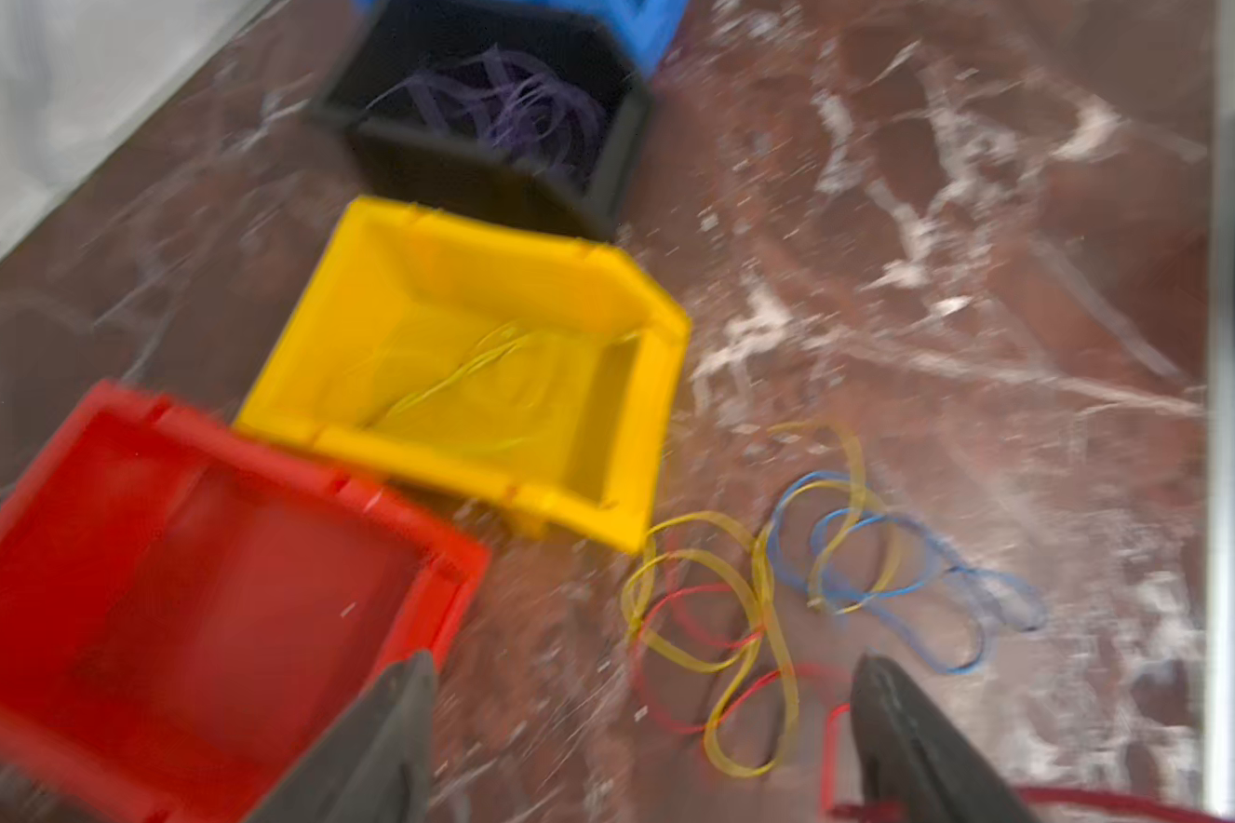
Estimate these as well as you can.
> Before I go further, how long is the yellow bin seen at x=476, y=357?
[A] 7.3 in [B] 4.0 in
A
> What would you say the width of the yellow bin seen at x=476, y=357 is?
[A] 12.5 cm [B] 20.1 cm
A
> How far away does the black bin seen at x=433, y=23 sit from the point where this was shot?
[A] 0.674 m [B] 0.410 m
B
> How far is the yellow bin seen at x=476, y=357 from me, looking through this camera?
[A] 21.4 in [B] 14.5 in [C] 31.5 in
B
